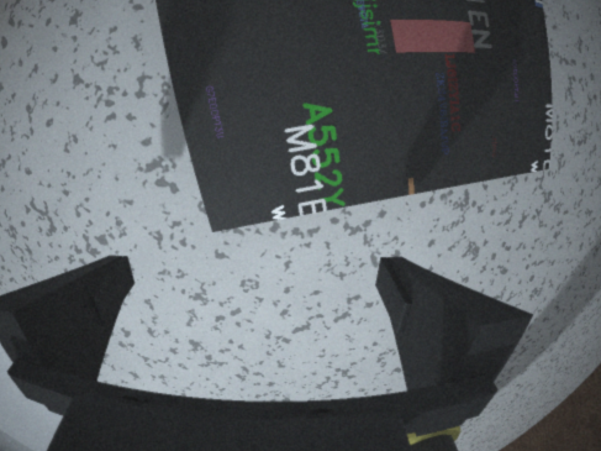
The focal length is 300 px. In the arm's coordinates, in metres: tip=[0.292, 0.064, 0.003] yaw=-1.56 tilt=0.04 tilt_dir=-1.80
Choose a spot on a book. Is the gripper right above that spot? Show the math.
Book: pixel (351, 63)
Where the gripper would land: (253, 232)
Error right in the image ≈ 0.037 m
Error up in the image ≈ 0.070 m
Image right, in the arm's axes = (cos(yaw), sin(yaw)) = (cos(-1.56), sin(-1.56)) = (0.011, -1.000)
Image up, in the arm's axes = (-sin(yaw), cos(yaw)) = (1.000, 0.011)
Move = error right × image right + error up × image up = 0.037 × (0.011, -1.000) + 0.070 × (1.000, 0.011) = (0.070, -0.036) m
New position = tip + move = (0.292, 0.064) + (0.070, -0.036) = (0.362, 0.028) m
Distance to move = √(0.070² + (-0.036)²) = 0.079 m
Lined up (within 0.02 m)? 0.079 ≥ 0.02, so no
